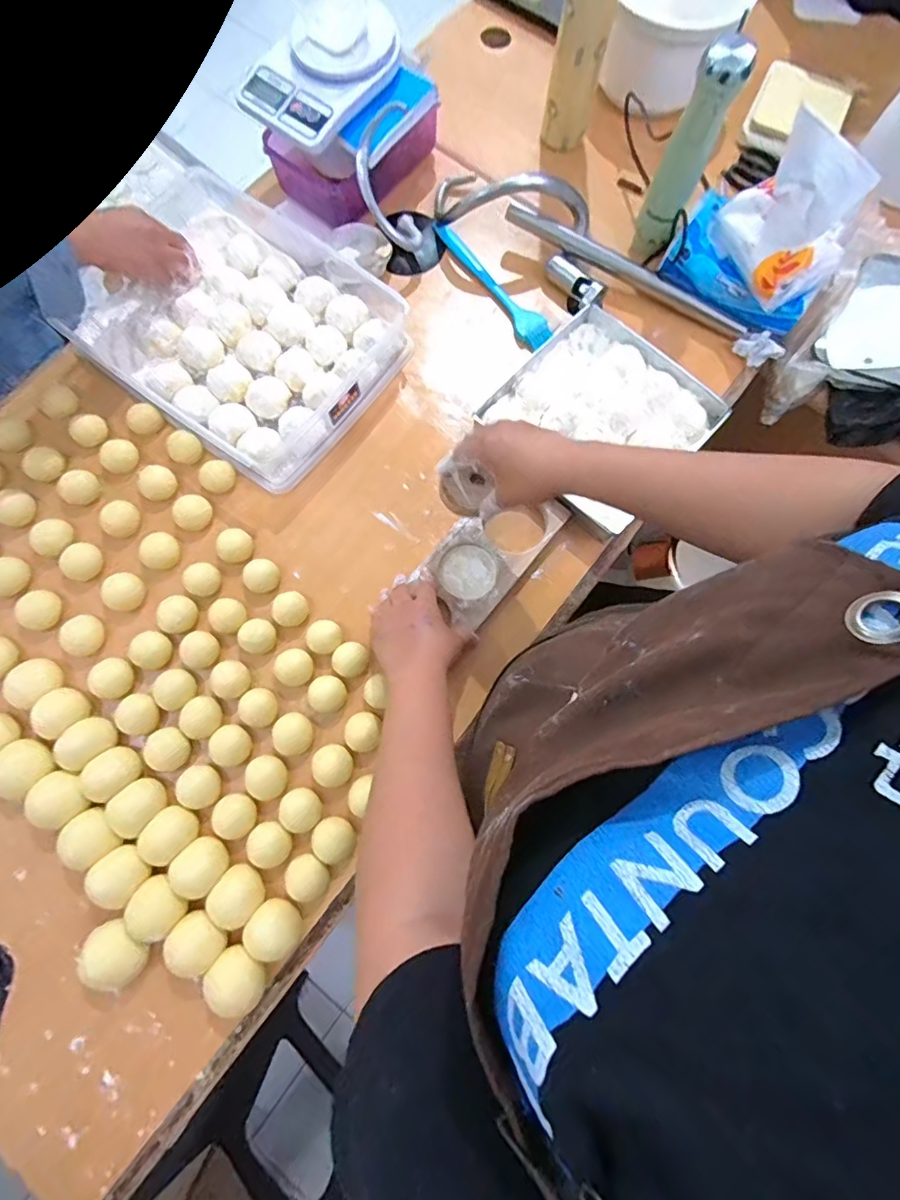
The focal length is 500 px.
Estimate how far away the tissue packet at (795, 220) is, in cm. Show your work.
Edges: (858, 150), (748, 288)
Physical size across the view ≈ 20.2 cm
Apparent size = √((858 − 748)² + (288 − 150)²) = 176 px
Depth = focal length × physical size / apparent size = 500 × 20.2 / 176 = 57.4 cm
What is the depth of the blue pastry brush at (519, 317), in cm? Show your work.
Edges: (439, 224), (539, 349)
Physical size across the view ≈ 22.3 cm
Apparent size = √((539 − 439)² + (349 − 224)²) = 160 px
Depth = focal length × physical size / apparent size = 500 × 22.3 / 160 = 69.7 cm
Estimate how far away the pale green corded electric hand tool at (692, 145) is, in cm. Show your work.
Edges: (742, 31), (632, 258)
Physical size across the view ≈ 30.5 cm
Apparent size = √((742 − 632)² + (258 − 31)²) = 252 px
Depth = focal length × physical size / apparent size = 500 × 30.5 / 252 = 60.5 cm
